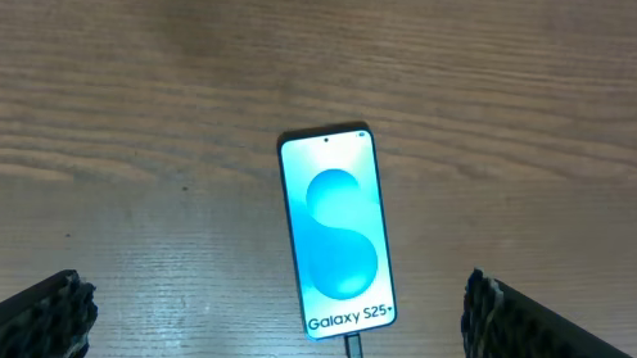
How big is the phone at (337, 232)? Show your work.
True span ≈ 15.9 cm
Edges: (323, 127), (351, 331)
Span in the image = √((351 - 323)² + (331 - 127)²) = 206 px
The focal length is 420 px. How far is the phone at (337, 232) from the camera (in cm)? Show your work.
Distance from the camera = focal length · true span / span in the image = 420 · 15.9 / 206 = 32.4 cm
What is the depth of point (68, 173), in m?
0.300
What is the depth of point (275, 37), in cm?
32.2
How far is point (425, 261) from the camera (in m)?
0.341
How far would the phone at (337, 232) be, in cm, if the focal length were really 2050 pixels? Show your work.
Distance from the camera = focal length · true span / span in the image = 2050 · 15.9 / 206 = 158.2 cm
